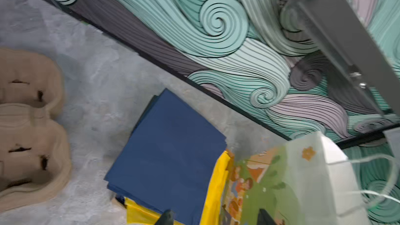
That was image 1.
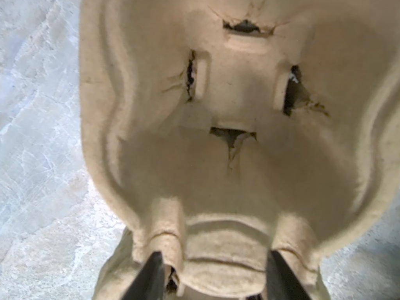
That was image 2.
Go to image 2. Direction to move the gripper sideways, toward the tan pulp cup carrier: right.
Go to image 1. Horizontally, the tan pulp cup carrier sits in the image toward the left.
